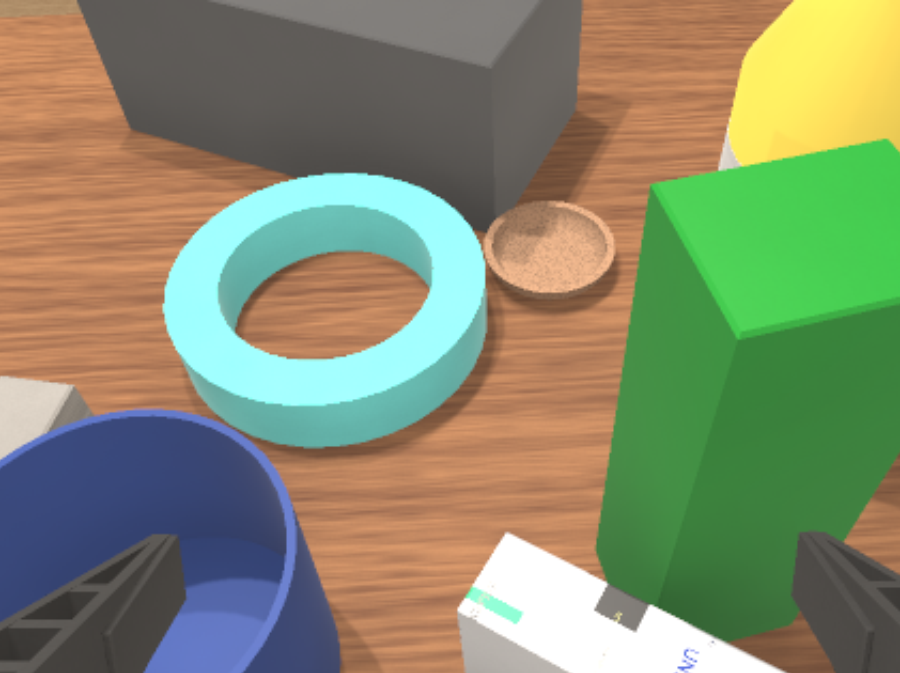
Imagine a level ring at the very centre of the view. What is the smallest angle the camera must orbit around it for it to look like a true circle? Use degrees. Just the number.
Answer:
41
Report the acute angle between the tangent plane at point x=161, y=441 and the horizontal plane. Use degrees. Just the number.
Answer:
89
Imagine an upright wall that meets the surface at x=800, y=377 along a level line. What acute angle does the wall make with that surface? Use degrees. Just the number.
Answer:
0
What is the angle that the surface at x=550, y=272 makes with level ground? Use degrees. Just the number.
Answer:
0
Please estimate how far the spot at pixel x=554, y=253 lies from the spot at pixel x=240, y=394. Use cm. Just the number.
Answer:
14
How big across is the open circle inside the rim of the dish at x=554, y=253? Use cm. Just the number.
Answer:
4
